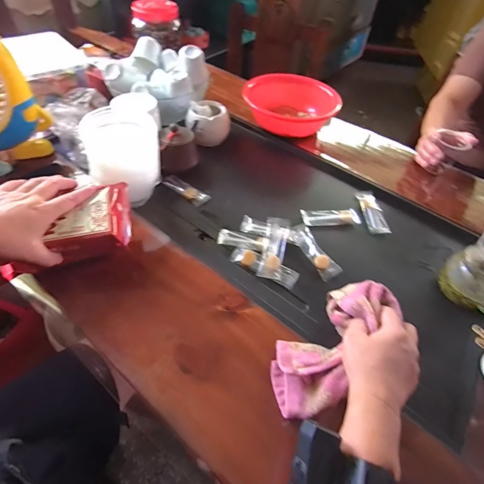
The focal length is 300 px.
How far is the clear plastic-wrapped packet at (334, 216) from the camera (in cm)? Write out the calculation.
Edge pixels: (302, 218), (360, 218)
Actual size ≈ 11.2 cm
Size in the image = 360 - 302 = 58 px
Distance from the camera = focal length · actual size / size in the image = 300 · 11.2 / 58 = 57.9 cm
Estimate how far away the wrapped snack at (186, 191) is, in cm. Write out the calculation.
Edge pixels: (163, 178), (206, 202)
Actual size ≈ 9.9 cm
Size in the image = √((206 - 163)² + (202 - 178)²) = 49 px
Distance from the camera = focal length · actual size / size in the image = 300 · 9.9 / 49 = 60.6 cm
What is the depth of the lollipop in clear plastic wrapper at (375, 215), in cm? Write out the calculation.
Edge pixels: (363, 191), (381, 234)
Actual size ≈ 9.4 cm
Size in the image = √((381 - 363)² + (234 - 191)²) = 47 px
Distance from the camera = focal length · actual size / size in the image = 300 · 9.4 / 47 = 60.0 cm
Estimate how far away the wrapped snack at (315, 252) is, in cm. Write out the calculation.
Edge pixels: (291, 227), (336, 276)
Actual size ≈ 11.5 cm
Size in the image = √((336 - 291)² + (276 - 227)²) = 67 px
Distance from the camera = focal length · actual size / size in the image = 300 · 11.5 / 67 = 51.5 cm
